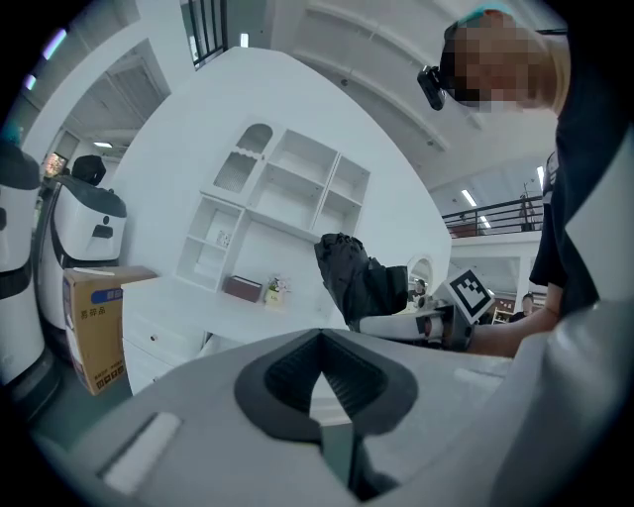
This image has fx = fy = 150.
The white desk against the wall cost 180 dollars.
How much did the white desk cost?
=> 180 dollars
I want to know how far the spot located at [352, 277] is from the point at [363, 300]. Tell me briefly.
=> Around 3.1 cm.
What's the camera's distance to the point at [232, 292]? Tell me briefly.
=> Maybe 78.7 cm.
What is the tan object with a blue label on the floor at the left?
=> A cardboard box
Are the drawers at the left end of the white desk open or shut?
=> The drawers are shut.
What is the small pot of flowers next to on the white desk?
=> The pot of flowers is next to a dark brown box.
